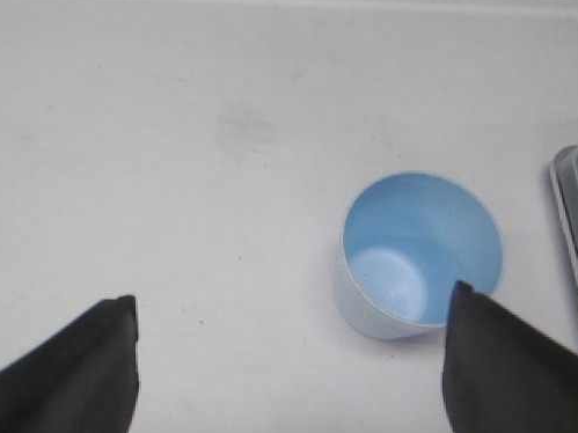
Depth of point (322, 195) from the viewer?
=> about 14.1 inches
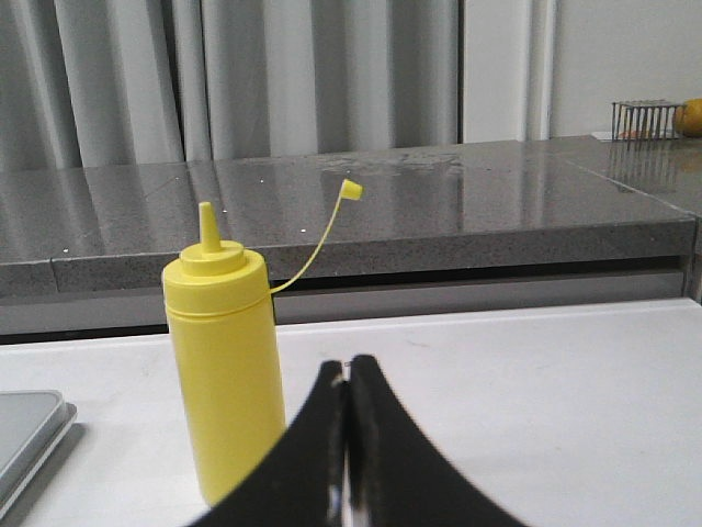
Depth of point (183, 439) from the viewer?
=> about 17.3 inches
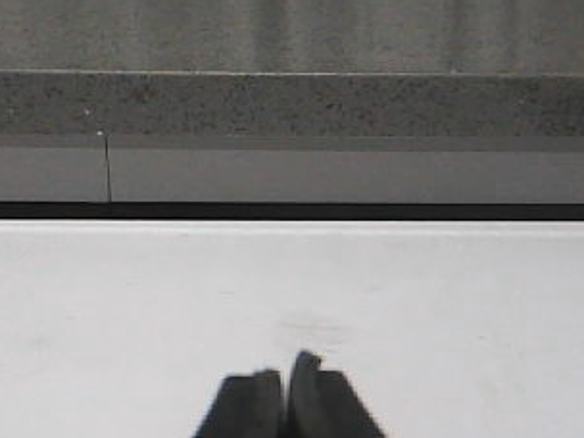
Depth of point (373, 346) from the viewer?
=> about 18.4 inches
